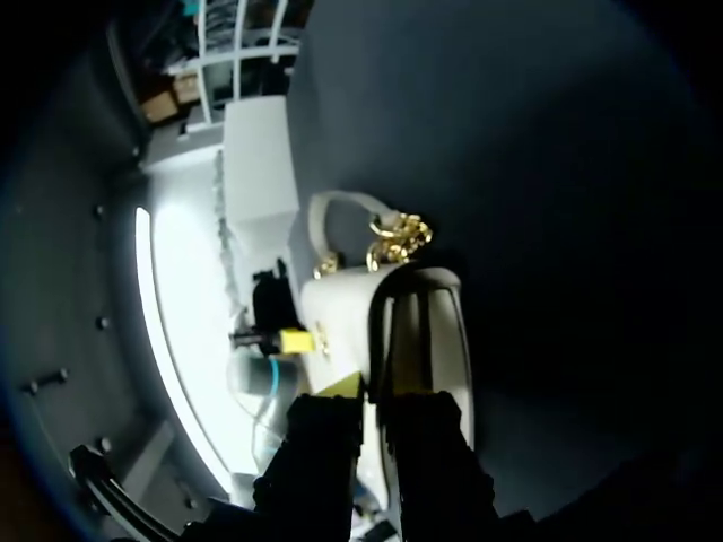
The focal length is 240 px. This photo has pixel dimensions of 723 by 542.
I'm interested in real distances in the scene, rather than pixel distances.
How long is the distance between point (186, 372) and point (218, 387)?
0.428 meters

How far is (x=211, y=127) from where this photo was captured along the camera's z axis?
2205 mm

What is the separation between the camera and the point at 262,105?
1.280 feet

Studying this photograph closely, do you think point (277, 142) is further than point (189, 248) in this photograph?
No

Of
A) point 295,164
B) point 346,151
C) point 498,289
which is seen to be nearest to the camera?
point 498,289

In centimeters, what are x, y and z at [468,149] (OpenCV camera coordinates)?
(3.9, -5.4, 8.2)

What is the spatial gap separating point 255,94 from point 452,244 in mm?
3822

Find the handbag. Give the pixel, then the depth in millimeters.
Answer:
(418, 328), 103 millimeters

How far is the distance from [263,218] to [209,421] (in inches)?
117.01

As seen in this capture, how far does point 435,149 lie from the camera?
0.323 feet

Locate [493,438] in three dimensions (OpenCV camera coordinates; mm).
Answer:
(64, 85, 96)

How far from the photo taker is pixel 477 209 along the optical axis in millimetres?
88

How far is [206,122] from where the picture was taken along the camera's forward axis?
81.05 inches

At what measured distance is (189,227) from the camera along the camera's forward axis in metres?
2.176

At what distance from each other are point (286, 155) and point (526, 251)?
48.3cm

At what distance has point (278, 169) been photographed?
412 mm

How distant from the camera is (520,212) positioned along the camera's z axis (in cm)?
7.0

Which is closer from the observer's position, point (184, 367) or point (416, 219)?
point (416, 219)
